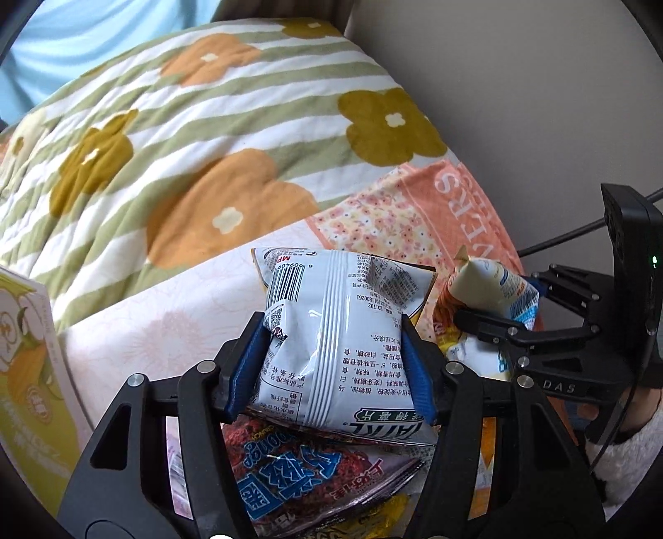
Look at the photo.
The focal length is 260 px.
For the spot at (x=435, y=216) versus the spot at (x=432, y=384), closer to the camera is the spot at (x=432, y=384).
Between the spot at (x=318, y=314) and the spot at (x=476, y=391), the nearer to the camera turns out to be the spot at (x=476, y=391).
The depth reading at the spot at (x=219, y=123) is 0.441 m.
